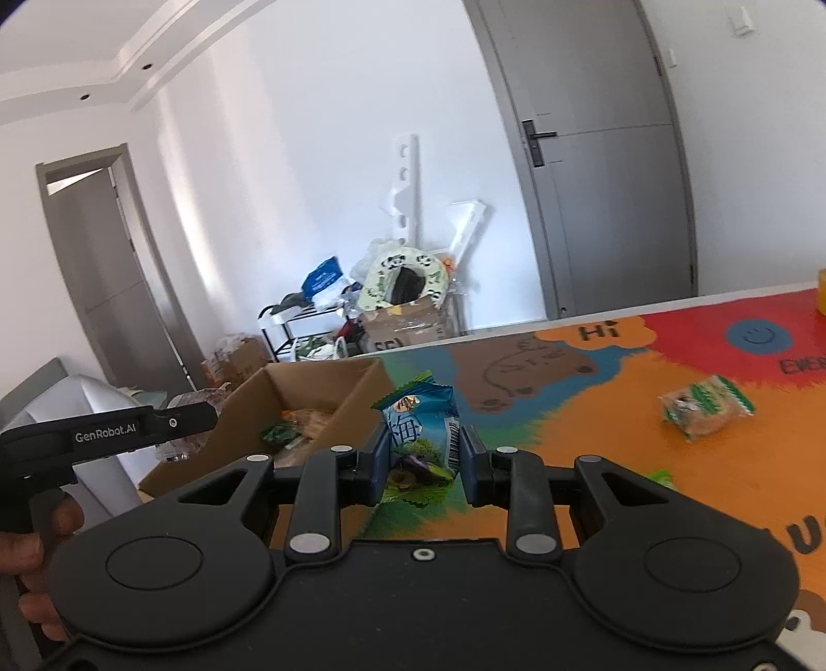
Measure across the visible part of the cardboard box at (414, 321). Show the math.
True span ≈ 42.7 cm
Opposite edges: (366, 332), (451, 314)
Span in pixels = √((451 − 366)² + (332 − 314)²) = 87 px
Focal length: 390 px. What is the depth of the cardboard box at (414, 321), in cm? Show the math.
Depth = focal length × true span ÷ span in pixels = 390 × 42.7 ÷ 87 = 191.4 cm
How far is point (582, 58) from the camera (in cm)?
136.0
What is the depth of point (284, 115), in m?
1.821
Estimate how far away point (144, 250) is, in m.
2.178
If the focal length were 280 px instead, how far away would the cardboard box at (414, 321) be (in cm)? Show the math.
Depth = focal length × true span ÷ span in pixels = 280 × 42.7 ÷ 87 = 137.4 cm
